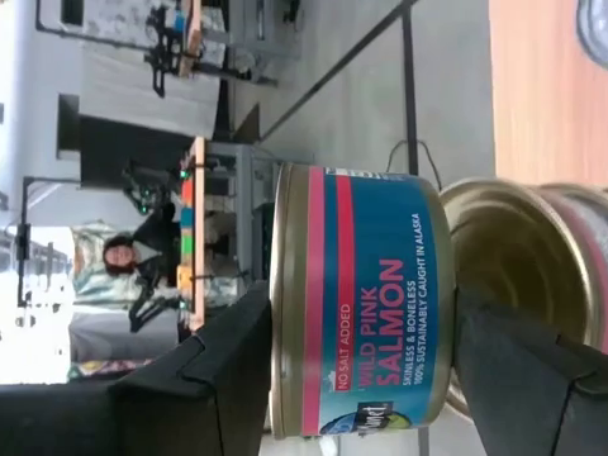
max dimension of the round tin located at column 361, row 267: 6.6 centimeters
the round tin located at column 361, row 267 physical width: 4.1 centimeters
